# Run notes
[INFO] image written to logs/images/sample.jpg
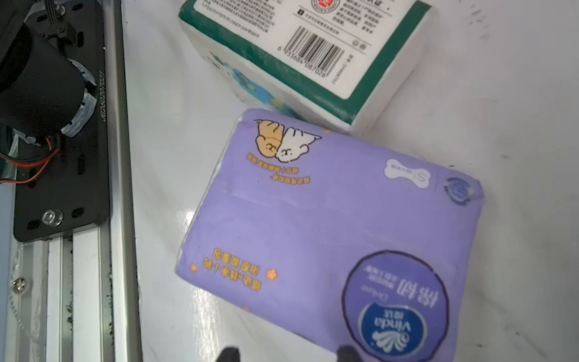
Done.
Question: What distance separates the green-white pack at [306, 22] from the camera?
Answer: I'd estimate 0.199 metres.

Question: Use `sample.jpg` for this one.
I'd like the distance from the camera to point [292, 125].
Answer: Point [292, 125] sits about 0.188 metres away.

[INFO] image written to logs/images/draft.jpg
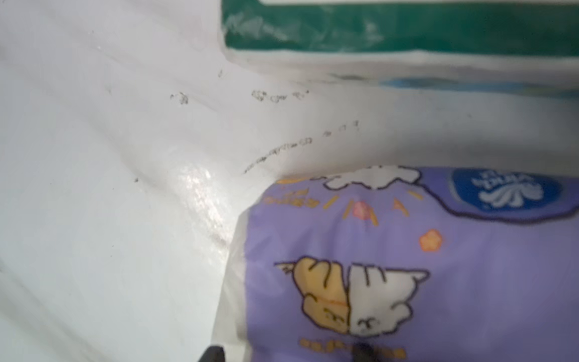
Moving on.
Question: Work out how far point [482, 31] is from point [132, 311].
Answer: Roughly 0.163 metres.

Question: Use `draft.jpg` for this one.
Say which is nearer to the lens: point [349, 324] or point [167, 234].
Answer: Pretty sure it's point [349, 324].

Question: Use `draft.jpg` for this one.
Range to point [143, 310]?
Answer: 0.153 metres.

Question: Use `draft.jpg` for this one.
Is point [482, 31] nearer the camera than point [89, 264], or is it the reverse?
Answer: Point [482, 31].

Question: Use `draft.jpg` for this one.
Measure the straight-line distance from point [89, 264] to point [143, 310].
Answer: I get 0.033 metres.

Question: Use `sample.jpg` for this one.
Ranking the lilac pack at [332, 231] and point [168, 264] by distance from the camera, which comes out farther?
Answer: The more distant is point [168, 264].

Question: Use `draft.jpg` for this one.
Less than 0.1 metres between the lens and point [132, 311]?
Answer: no

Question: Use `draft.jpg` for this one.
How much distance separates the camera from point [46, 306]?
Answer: It's about 0.164 metres away.

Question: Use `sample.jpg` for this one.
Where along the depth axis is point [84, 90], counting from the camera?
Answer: 0.259 metres from the camera.

